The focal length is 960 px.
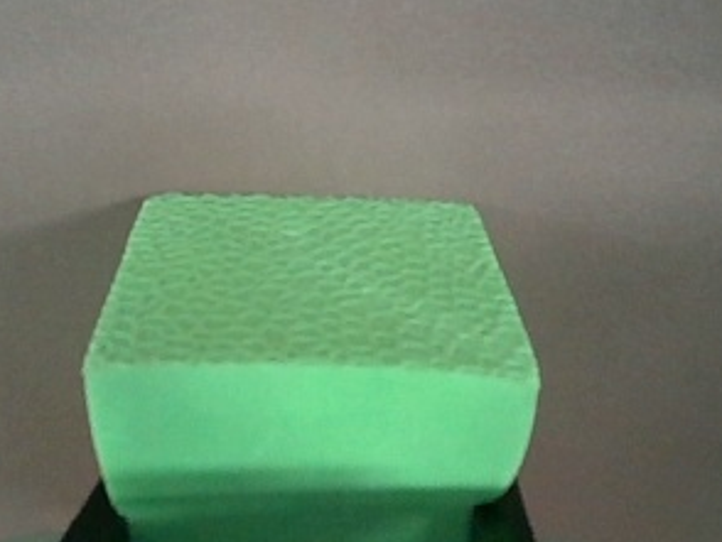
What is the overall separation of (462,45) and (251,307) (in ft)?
0.199

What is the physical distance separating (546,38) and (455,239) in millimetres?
38

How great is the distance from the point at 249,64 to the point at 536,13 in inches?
1.97

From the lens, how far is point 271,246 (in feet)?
0.500

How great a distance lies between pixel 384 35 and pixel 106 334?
7.0cm

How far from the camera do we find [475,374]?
124mm

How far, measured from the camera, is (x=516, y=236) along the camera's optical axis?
7.00 inches

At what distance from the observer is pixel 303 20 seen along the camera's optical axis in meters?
0.158

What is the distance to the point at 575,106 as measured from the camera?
16.7 centimetres

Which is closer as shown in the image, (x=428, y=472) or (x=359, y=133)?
(x=428, y=472)

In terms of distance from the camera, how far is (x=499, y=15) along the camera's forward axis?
0.159m

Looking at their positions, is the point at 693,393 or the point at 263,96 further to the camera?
the point at 693,393

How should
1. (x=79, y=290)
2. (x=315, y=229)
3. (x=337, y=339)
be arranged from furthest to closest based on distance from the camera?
1. (x=79, y=290)
2. (x=315, y=229)
3. (x=337, y=339)

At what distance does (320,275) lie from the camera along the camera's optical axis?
14.5 cm

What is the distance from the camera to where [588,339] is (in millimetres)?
189

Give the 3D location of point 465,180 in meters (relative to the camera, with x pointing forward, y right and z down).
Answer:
(0.172, 0.019, -0.017)

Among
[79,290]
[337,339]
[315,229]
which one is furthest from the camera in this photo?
[79,290]

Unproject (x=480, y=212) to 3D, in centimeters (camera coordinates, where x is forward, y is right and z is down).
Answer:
(17.5, 2.2, -1.1)

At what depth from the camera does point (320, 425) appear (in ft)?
0.410

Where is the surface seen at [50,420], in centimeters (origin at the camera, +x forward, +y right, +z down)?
(19.3, -6.1, 2.9)

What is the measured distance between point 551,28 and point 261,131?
54 mm

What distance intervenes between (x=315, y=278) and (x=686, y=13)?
8.0 centimetres

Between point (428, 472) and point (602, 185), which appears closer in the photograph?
point (428, 472)
